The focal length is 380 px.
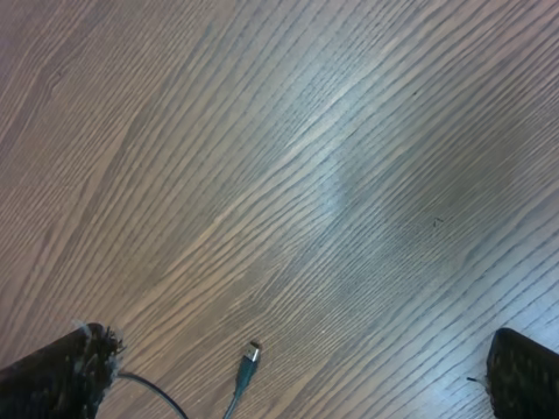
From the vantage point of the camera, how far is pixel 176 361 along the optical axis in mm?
396

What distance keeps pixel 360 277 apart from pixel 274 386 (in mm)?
143

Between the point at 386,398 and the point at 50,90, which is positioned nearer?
the point at 386,398

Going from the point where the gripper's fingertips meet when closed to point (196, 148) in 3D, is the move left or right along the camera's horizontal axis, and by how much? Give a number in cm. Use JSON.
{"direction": "left", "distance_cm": 8.1}

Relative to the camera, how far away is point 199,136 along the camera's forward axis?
0.344 m

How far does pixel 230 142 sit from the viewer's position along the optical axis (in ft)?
1.106

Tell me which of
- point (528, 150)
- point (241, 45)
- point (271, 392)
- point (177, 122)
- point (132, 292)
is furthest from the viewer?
point (132, 292)

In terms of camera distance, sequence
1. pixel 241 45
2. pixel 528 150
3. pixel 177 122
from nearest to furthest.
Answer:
pixel 528 150 < pixel 241 45 < pixel 177 122

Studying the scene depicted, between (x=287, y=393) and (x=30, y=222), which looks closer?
(x=287, y=393)

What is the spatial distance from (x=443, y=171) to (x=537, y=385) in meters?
0.240

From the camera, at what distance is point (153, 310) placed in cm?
39.2

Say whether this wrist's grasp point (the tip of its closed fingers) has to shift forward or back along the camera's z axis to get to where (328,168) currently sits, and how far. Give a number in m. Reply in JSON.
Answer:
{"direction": "forward", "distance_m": 0.222}

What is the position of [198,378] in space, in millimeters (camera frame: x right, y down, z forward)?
(-82, 173, 392)

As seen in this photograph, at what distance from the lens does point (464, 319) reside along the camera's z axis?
1.004ft

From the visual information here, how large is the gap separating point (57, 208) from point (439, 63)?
0.386 meters

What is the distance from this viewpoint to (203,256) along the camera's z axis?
0.365m

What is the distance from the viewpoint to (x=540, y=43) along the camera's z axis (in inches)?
10.11

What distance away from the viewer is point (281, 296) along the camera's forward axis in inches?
13.76

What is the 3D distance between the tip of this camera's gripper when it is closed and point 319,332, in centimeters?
26.4

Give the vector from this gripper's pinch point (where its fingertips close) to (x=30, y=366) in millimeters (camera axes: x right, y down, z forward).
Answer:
(-52, -6, -22)

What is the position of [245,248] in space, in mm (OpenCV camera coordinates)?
(-31, 36, 351)

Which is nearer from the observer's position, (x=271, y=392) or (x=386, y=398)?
(x=386, y=398)

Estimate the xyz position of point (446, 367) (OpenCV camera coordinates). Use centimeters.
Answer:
(14.5, 13.7, 31.7)

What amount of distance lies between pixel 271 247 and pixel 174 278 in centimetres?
10.8

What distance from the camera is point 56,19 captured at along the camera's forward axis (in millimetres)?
363

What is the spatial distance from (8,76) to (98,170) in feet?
0.430

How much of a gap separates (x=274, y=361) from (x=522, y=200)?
26.0 centimetres
